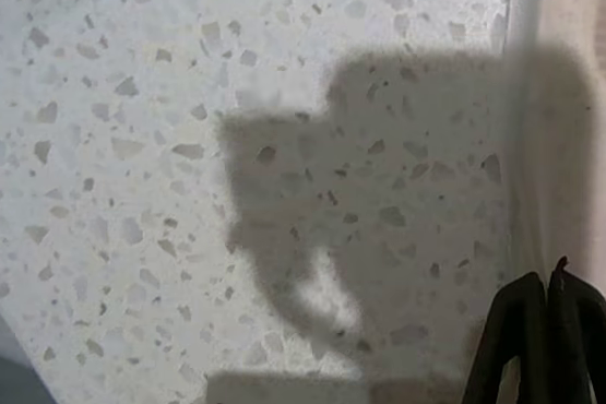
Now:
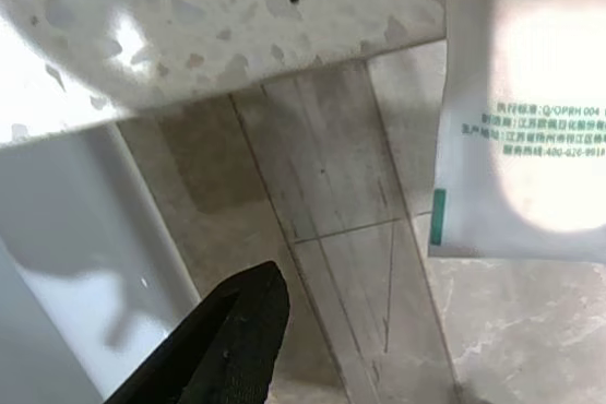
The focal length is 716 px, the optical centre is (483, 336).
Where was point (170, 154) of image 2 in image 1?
out of view
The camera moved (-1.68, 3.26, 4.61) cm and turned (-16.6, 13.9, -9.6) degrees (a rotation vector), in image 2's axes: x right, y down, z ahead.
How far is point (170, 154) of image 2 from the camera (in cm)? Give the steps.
Same point in image 1: out of view, so can't triangulate
Depth ≈ 36.0 cm
